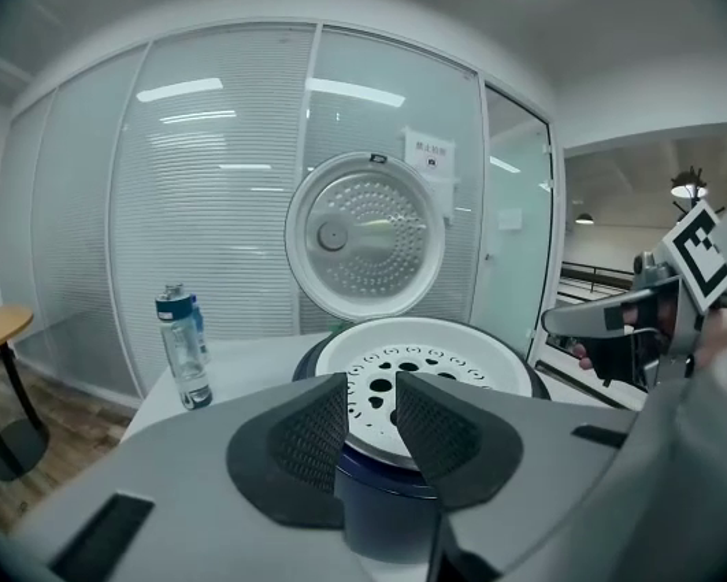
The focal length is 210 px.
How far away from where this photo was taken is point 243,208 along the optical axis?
825 mm

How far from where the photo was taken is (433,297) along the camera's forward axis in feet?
3.917

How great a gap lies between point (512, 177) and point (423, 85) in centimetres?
92.0

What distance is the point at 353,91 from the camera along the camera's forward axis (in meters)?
0.781

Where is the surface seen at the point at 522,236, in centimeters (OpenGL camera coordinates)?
(131.9, 43.2, -142.3)

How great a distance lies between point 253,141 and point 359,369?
104.8cm

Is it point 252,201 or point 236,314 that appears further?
point 236,314

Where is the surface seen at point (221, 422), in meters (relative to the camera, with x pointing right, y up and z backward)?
(-0.050, -0.047, -0.059)

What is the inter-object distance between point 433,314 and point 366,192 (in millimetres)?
1053

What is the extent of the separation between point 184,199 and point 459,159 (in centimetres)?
147.3

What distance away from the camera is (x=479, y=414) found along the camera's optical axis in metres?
0.064

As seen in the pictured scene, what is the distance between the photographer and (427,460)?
82mm

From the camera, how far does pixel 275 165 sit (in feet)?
2.646

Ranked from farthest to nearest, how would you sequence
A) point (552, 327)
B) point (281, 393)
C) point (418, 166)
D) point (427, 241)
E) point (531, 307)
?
point (531, 307), point (418, 166), point (427, 241), point (552, 327), point (281, 393)

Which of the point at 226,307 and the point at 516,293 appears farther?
the point at 516,293

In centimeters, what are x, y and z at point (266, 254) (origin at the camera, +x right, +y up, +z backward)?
(-45.1, 16.6, -90.2)

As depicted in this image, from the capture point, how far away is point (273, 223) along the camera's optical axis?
87.6 centimetres

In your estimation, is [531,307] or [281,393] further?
[531,307]

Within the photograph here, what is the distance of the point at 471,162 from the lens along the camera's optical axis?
3.358 feet

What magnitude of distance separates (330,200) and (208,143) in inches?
37.78

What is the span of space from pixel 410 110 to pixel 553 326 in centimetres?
124.4

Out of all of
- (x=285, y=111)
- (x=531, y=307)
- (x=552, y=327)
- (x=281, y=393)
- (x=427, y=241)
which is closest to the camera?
(x=281, y=393)

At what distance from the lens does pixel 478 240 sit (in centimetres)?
117.1
